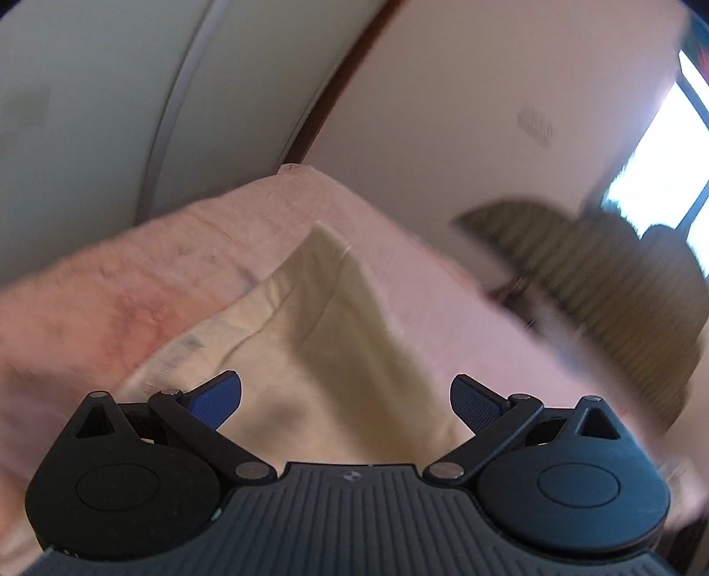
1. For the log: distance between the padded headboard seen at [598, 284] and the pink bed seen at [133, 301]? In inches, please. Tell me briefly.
roughly 62.7 inches
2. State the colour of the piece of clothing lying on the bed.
The piece of clothing is cream.
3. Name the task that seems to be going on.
Handling or folding clothing on a bed
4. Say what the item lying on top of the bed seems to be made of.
Soft fabric
